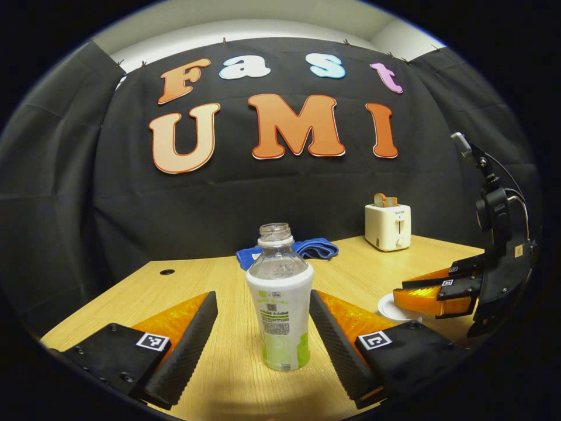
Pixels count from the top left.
whats closer to the camera the surface at [267, 164] or the toaster at [388, 227]
Use a full sentence.
Of the toaster at [388, 227] and the surface at [267, 164], the one nearer the lens is the toaster at [388, 227].
whats closer to the camera the surface at [288, 242] or the surface at [128, 259]
Use a full sentence.
Of the surface at [128, 259] and the surface at [288, 242], the one nearer the lens is the surface at [288, 242].
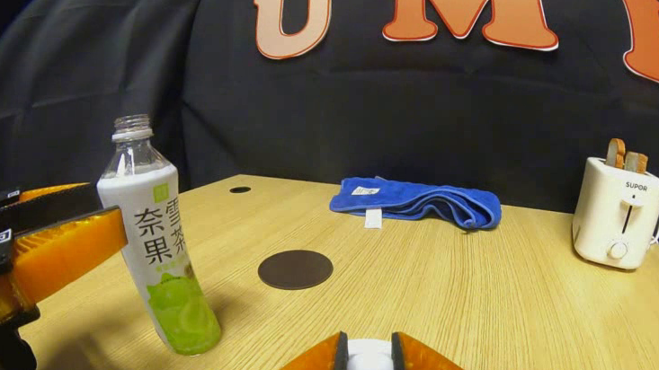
whats closer to the camera the dark round coaster at [295, 269] or the surface at [356, 66]
Use a full sentence.
Of the surface at [356, 66] and the dark round coaster at [295, 269], the one nearer the lens is the dark round coaster at [295, 269].
whats closer to the camera the bottle at [158, 239] or the white teacup lid at [370, 369]
Use a full sentence.
Of the white teacup lid at [370, 369] and the bottle at [158, 239], the one nearer the lens is the white teacup lid.
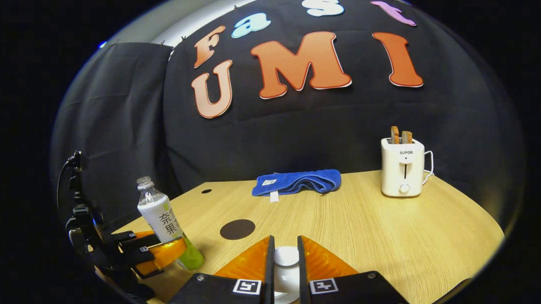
whats closer to the camera the dark round coaster at [237, 229] or the folded blue towel at [297, 181]
Use a full sentence.
Of the folded blue towel at [297, 181] and the dark round coaster at [237, 229], the one nearer the lens is the dark round coaster.
whats closer to the camera the white toaster at [402, 173] or the surface at [285, 187]
Use a full sentence.
Of the surface at [285, 187] and the white toaster at [402, 173], the one nearer the lens is the white toaster at [402, 173].
